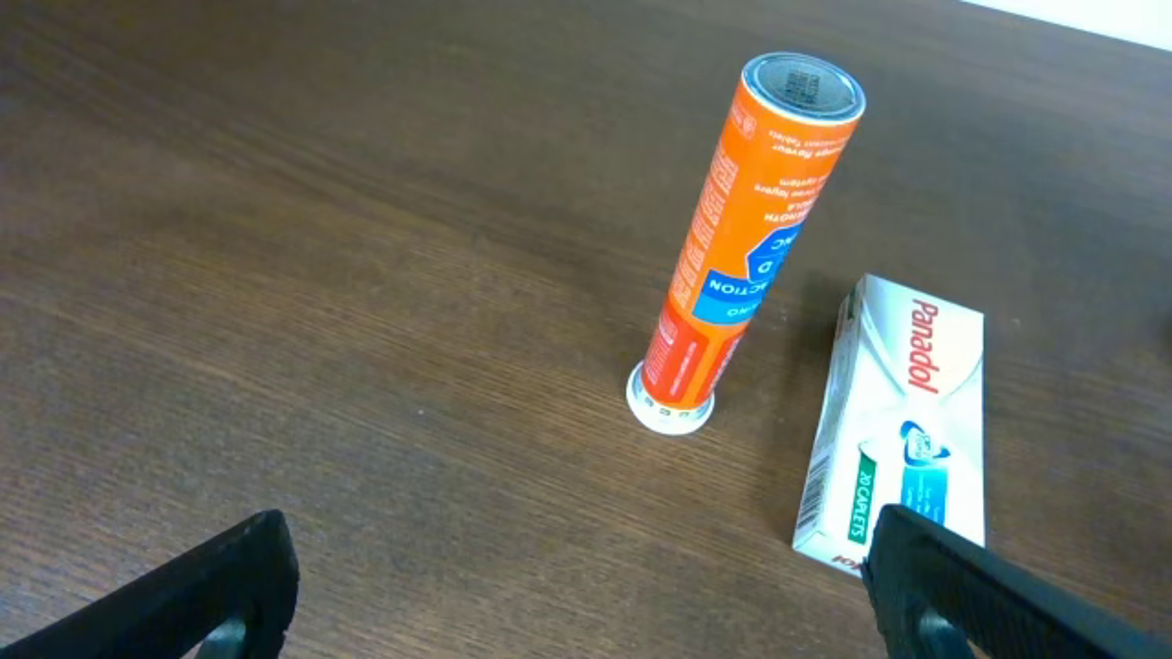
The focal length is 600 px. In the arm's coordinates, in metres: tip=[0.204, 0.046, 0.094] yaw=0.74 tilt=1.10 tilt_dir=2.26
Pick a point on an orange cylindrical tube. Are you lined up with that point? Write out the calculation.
Orange cylindrical tube: pixel (799, 101)
Spot straight below the gripper: (546, 649)
Error right in the image ~ 0.044 m
Error up in the image ~ 0.087 m
Image right, in the arm's axes = (cos(yaw), sin(yaw)) = (cos(0.74), sin(0.74)) = (0.738, 0.674)
Image up, in the arm's axes = (-sin(yaw), cos(yaw)) = (-0.674, 0.738)
Move = error right * image right + error up * image up = 0.044 * (0.738, 0.674) + 0.087 * (-0.674, 0.738) = (-0.026, 0.094) m
Target = tip + move = (0.204, 0.046) + (-0.026, 0.094) = (0.178, 0.140) m
Distance to move = sqrt((-0.026)**2 + 0.094**2) = 0.098 m
Lined up (within 0.02 m)? 0.098 >= 0.02, so no
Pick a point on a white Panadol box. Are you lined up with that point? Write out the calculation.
White Panadol box: pixel (898, 445)
Spot straight below the gripper: (546, 649)
Error right in the image ~ 0.118 m
Error up in the image ~ 0.061 m
Image right, in the arm's axes = (cos(yaw), sin(yaw)) = (cos(0.74), sin(0.74)) = (0.738, 0.674)
Image up, in the arm's axes = (-sin(yaw), cos(yaw)) = (-0.674, 0.738)
Move = error right * image right + error up * image up = 0.118 * (0.738, 0.674) + 0.061 * (-0.674, 0.738) = (0.046, 0.125) m
Target = tip + move = (0.204, 0.046) + (0.046, 0.125) = (0.250, 0.171) m
Distance to move = sqrt(0.046**2 + 0.125**2) = 0.133 m
Lined up (within 0.02 m)? 0.133 >= 0.02, so no
